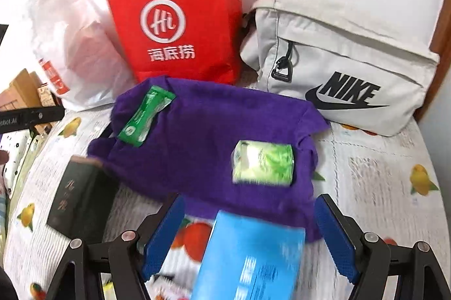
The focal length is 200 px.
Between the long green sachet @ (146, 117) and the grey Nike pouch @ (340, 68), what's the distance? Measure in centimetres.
32.4 centimetres.

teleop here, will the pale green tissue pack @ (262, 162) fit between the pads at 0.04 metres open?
Nope.

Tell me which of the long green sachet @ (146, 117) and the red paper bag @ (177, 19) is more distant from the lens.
The long green sachet.

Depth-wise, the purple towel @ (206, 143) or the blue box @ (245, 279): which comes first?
The blue box.

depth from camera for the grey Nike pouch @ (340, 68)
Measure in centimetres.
25.4 centimetres.

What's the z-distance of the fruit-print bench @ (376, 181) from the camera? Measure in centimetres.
25.6 centimetres.

